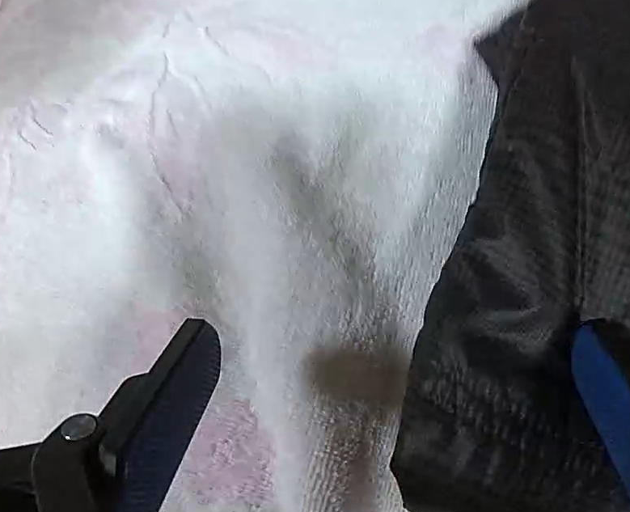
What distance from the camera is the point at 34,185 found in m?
0.210

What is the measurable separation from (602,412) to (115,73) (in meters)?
0.256

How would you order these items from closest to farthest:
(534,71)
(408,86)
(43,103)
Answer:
(534,71) → (408,86) → (43,103)

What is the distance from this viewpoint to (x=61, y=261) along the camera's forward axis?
0.187 m

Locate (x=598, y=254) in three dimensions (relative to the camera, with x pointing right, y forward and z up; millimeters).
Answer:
(67, 105, -1)

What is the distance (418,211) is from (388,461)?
84 mm

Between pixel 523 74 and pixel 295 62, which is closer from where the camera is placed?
pixel 523 74

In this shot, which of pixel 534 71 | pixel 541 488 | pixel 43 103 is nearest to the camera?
pixel 541 488

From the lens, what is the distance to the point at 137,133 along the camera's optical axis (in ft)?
0.687

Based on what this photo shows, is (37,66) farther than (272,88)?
Yes

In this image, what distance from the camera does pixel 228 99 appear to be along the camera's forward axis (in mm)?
207

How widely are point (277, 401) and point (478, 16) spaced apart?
0.192 metres

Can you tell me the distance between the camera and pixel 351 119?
190 mm

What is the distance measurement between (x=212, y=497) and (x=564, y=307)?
117 millimetres

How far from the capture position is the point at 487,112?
0.183 m

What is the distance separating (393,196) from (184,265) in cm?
7.8

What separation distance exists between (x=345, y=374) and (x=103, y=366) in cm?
8.7

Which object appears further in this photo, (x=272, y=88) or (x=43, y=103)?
(x=43, y=103)

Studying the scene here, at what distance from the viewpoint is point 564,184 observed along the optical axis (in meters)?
0.115

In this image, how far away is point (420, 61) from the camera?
0.200 m

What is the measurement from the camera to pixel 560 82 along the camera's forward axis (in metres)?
0.128

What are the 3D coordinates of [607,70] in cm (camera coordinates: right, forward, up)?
(8.9, 12.5, 5.6)

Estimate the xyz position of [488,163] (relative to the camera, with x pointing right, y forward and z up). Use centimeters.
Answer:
(4.6, 12.4, 2.4)
